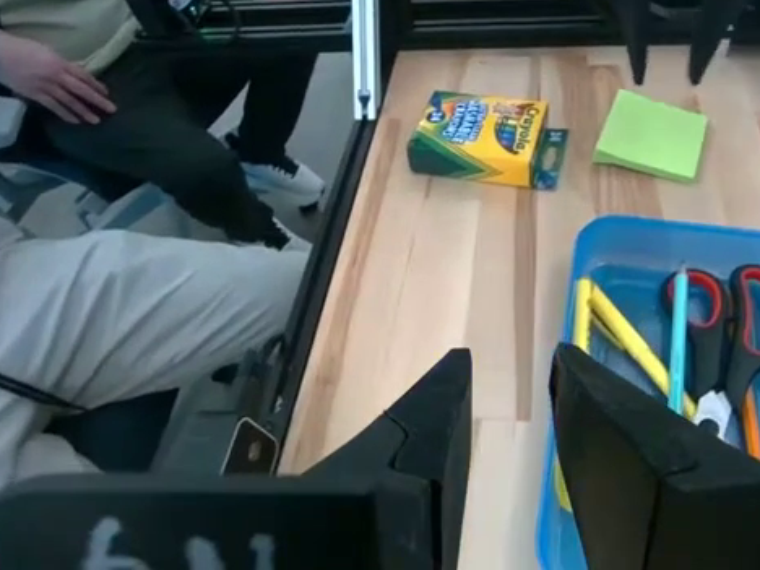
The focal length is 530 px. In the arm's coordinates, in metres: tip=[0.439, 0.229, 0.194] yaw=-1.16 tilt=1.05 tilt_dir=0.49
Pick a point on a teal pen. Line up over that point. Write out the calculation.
Teal pen: pixel (677, 336)
Spot straight below the gripper: (534, 565)
Offset right in the picture ~ 0.093 m
Offset up in the picture ~ 0.113 m
Picture right, in the arm's axes = (cos(yaw), sin(yaw)) = (cos(-1.16), sin(-1.16)) = (0.399, -0.917)
Picture up, in the arm's axes = (-sin(yaw), cos(yaw)) = (0.917, 0.399)
Move = offset right * picture right + offset up * picture up = 0.093 * (0.399, -0.917) + 0.113 * (0.917, 0.399) = (0.141, -0.040) m
Target = tip + move = (0.439, 0.229) + (0.141, -0.040) = (0.580, 0.189) m
Distance to move = sqrt(0.141**2 + (-0.040)**2) = 0.147 m
Lined up to begin with (within 0.02 m)? 0.147 >= 0.02, so no
